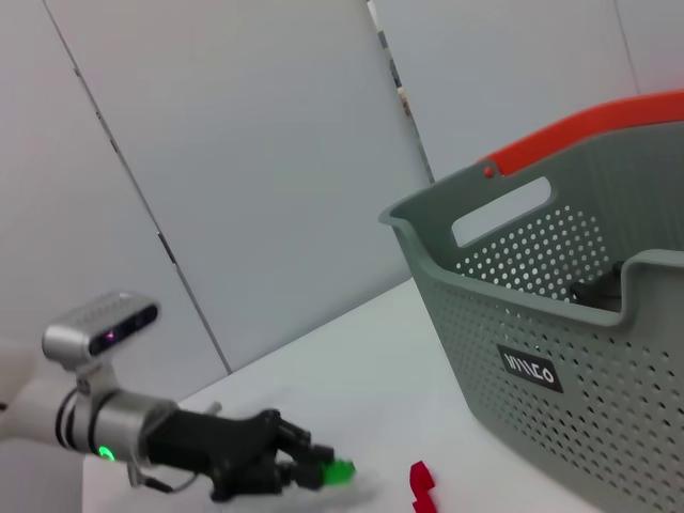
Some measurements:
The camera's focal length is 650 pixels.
What distance is there between the surface at [223, 385] and the surface at [665, 298], in centimeters? Answer in a sentence.

The direct distance between the surface at [223, 385] and the surface at [665, 298] works out to 66.9 cm.

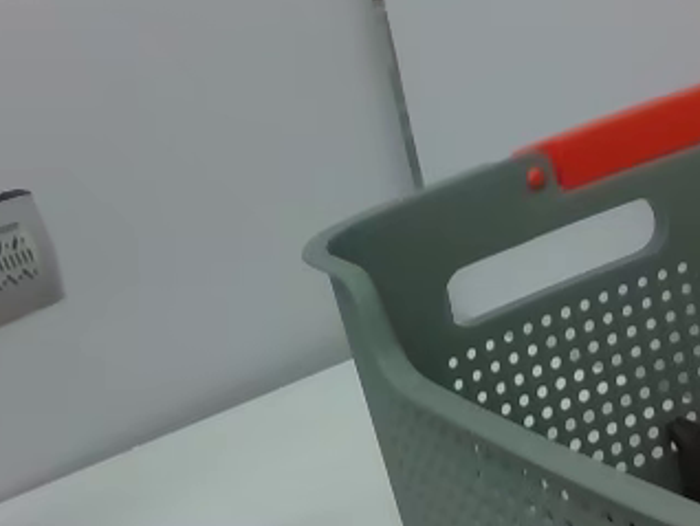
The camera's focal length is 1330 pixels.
What distance is there between the surface at [172, 34] and the surface at [155, 513], in centimeters? Answer in a sentence.

The direct distance between the surface at [172, 34] and the surface at [155, 513] works out to 31.5 cm.

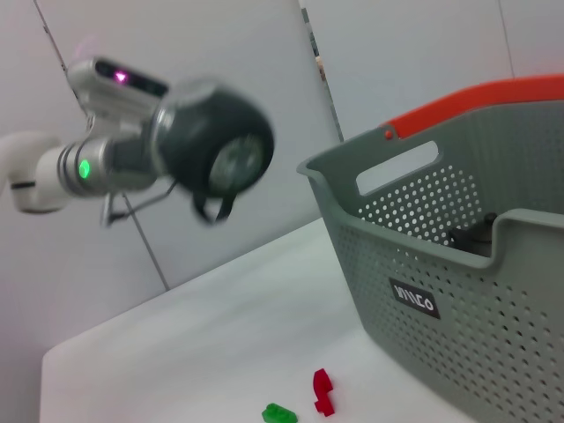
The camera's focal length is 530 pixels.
What distance is there between the surface at [140, 333] and the surface at [11, 321], in centimeters? Answer in a sentence.

The direct distance between the surface at [140, 333] and the surface at [11, 321] works out to 20.9 cm.

